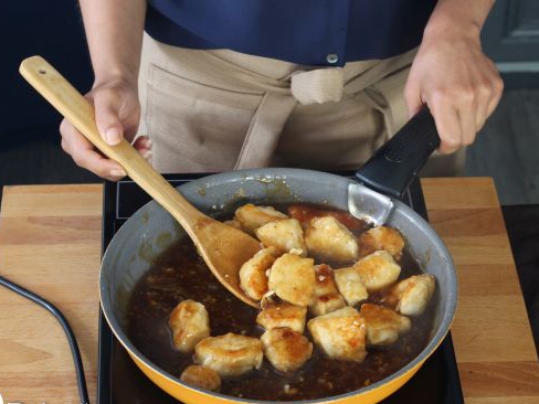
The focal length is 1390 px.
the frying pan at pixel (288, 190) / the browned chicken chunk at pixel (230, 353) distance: 19.6cm
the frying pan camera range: 117.3cm
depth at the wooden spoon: 111.1cm
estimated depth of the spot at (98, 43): 118.9cm
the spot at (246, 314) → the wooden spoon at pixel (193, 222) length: 8.6cm
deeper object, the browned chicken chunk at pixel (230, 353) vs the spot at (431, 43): the spot at (431, 43)
